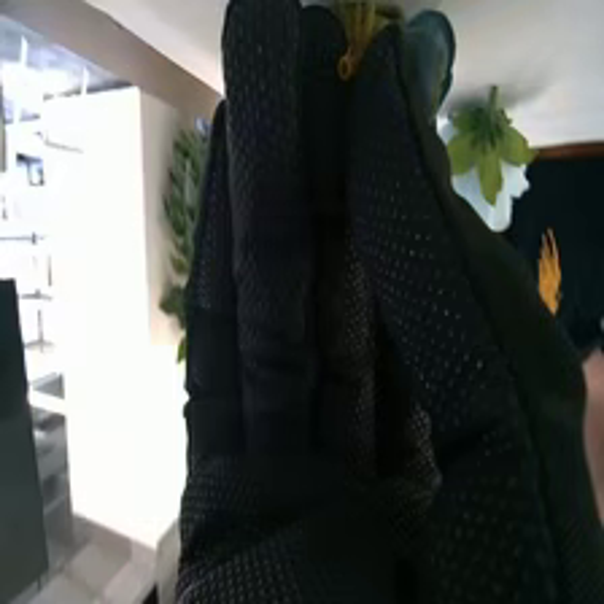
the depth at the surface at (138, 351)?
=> 2.42 m
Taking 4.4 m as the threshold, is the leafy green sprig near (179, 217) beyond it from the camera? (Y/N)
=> N
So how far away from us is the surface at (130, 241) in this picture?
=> 2.37 m
